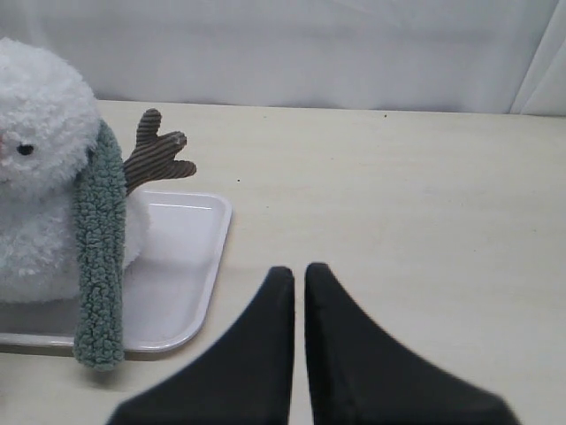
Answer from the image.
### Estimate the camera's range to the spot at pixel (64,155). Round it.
The range from the camera to the spot at pixel (64,155) is 27 centimeters.

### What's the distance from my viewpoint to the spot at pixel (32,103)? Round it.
The distance from the camera to the spot at pixel (32,103) is 26 centimeters.

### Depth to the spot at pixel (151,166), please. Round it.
The spot at pixel (151,166) appears at a camera distance of 32 centimeters.

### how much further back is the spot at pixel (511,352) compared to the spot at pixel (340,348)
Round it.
The depth of the spot at pixel (511,352) minus the depth of the spot at pixel (340,348) comes out to 26 centimeters.

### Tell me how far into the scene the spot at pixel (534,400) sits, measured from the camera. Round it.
Looking through the camera, the spot at pixel (534,400) is about 30 centimeters away.

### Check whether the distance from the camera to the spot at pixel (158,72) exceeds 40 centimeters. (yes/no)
Yes.

